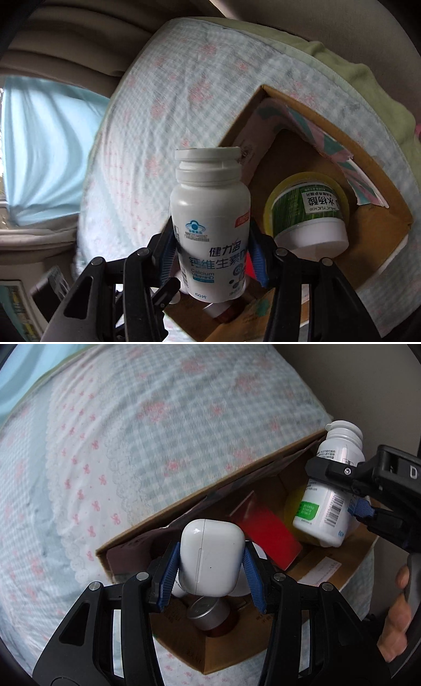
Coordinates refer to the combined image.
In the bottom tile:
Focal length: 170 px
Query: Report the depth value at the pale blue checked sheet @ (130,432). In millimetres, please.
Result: about 206 millimetres
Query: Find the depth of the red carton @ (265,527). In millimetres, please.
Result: about 187 millimetres
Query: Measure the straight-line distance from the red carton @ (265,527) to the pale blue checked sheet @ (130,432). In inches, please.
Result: about 9.1 inches
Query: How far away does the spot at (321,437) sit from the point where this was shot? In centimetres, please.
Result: about 14.5 centimetres
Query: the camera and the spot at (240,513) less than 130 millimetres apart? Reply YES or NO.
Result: NO
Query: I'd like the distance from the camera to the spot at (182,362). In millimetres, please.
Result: about 213 millimetres
